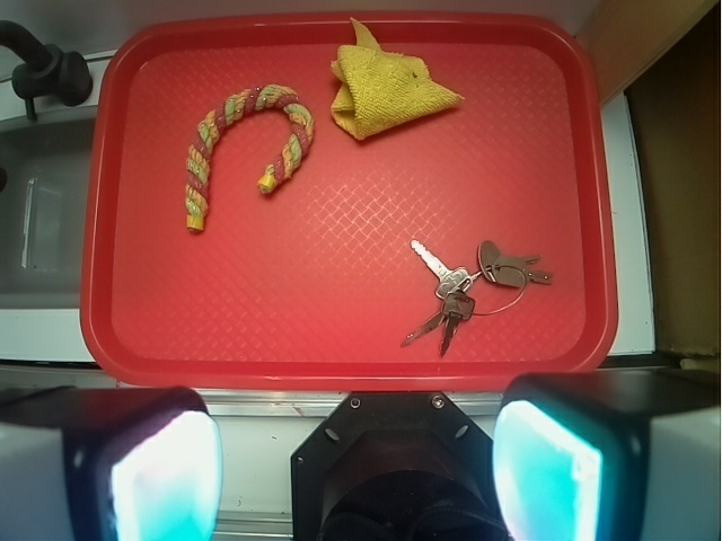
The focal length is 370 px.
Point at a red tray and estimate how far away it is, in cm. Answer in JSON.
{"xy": [339, 361], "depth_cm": 28.3}
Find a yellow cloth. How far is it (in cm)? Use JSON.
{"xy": [384, 86], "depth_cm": 27.7}
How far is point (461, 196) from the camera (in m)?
0.292
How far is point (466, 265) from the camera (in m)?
0.286
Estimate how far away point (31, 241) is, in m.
0.313
